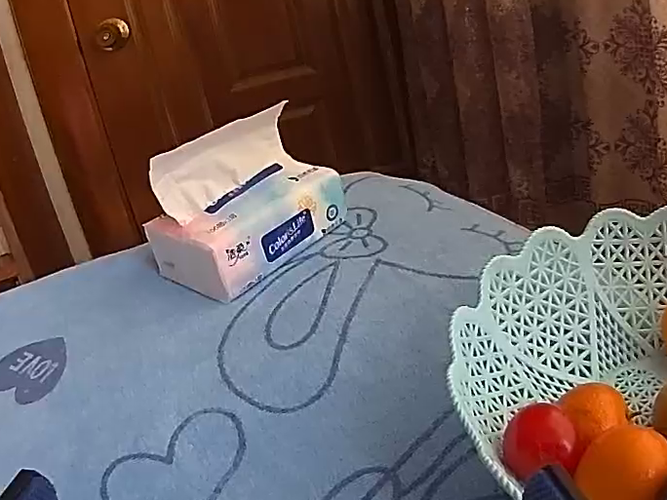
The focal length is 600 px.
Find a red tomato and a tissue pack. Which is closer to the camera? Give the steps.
Red tomato: at (541, 437), depth ≈ 19.1 cm
Tissue pack: at (244, 208), depth ≈ 41.3 cm
Compare the depths: 19.1 < 41.3
Closer to the camera: red tomato
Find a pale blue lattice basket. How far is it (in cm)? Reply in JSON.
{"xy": [568, 309], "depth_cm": 28.0}
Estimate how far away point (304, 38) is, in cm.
120.7
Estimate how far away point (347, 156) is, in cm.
132.6
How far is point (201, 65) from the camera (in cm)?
121.3
